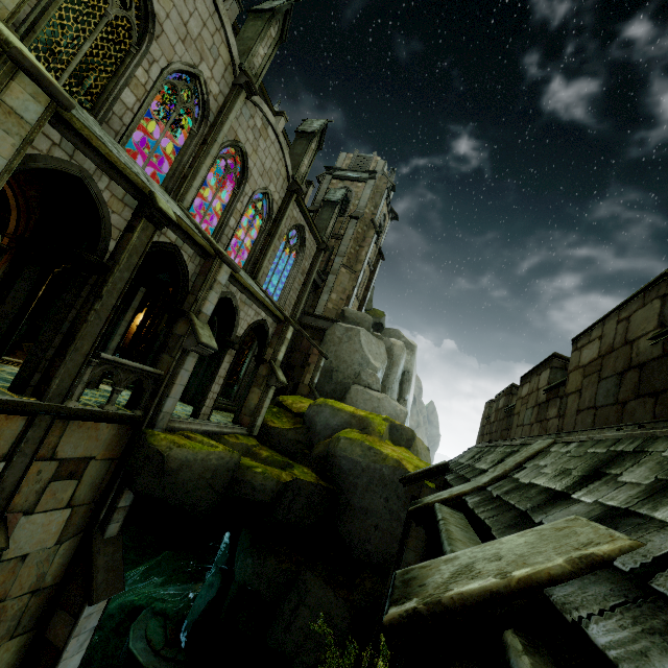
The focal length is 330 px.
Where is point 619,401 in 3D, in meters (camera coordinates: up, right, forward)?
(-0.84, 3.55, 4.16)

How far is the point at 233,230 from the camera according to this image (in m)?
15.9

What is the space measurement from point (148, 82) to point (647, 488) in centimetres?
1464

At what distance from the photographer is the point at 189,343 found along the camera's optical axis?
32.6 ft

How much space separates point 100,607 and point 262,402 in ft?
27.1

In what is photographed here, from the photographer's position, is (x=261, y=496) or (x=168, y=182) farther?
(x=168, y=182)

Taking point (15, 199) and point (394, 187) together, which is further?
point (394, 187)

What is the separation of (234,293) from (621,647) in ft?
42.0

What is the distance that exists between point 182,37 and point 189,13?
0.85 m

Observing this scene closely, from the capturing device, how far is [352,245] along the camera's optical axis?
28203 millimetres

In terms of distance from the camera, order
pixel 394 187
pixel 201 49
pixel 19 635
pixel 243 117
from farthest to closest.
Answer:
pixel 394 187 > pixel 243 117 > pixel 201 49 > pixel 19 635

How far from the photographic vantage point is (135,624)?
46.0 ft

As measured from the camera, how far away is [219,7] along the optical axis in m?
12.1

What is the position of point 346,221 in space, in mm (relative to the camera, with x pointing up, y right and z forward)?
(9700, 1038, 28875)

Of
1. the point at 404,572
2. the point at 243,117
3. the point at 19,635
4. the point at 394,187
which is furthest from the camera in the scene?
the point at 394,187

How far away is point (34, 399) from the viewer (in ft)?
23.3

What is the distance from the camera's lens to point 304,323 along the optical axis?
25.8m

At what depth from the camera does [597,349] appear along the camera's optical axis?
5.16 meters

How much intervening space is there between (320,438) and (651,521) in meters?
14.6

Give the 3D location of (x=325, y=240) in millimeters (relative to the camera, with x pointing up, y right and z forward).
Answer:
(6874, -653, 24578)

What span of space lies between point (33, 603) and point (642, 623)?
39.9ft

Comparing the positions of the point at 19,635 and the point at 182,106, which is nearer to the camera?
the point at 19,635

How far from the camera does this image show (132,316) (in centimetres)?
1148
